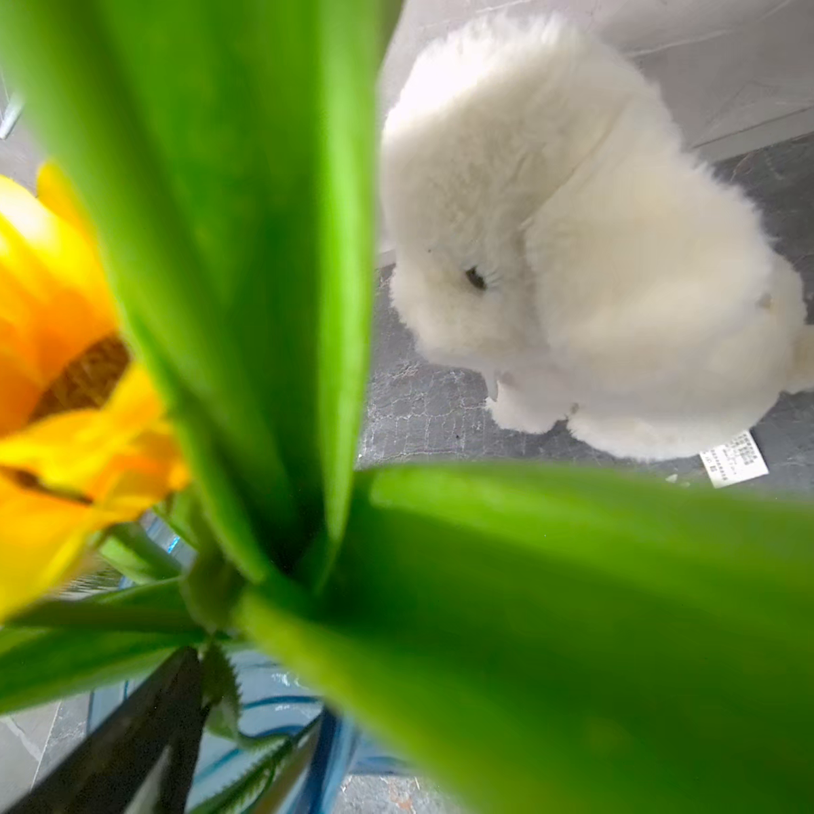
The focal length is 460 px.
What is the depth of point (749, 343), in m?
0.186
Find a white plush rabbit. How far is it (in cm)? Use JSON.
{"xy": [591, 275], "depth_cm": 13.2}
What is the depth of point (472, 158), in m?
0.138
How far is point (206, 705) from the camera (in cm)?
9.3
